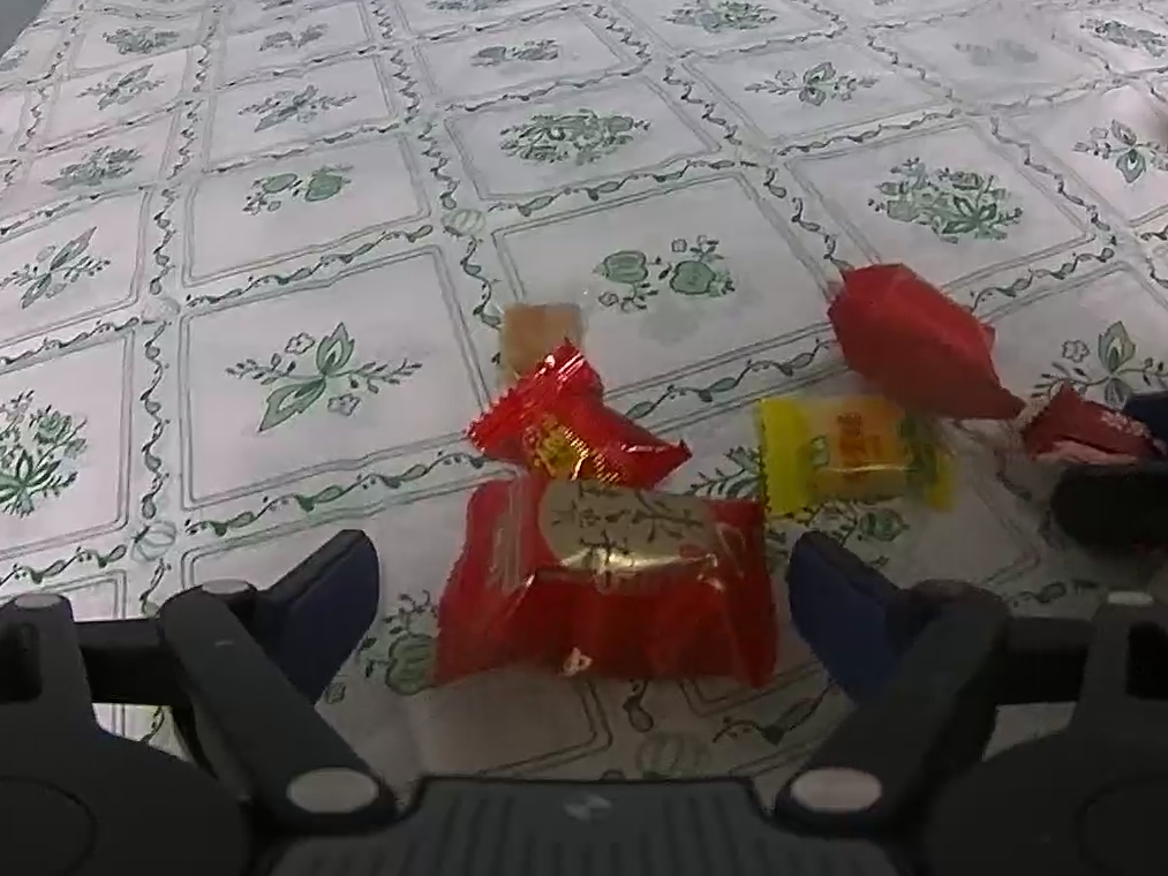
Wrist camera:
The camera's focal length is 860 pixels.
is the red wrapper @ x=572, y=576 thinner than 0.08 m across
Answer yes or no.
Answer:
yes
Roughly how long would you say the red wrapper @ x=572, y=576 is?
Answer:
At its longest, the red wrapper @ x=572, y=576 measures roughly 2.4 in.
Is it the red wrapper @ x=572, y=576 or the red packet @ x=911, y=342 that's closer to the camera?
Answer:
Of the red wrapper @ x=572, y=576 and the red packet @ x=911, y=342, nearest the camera position is the red wrapper.
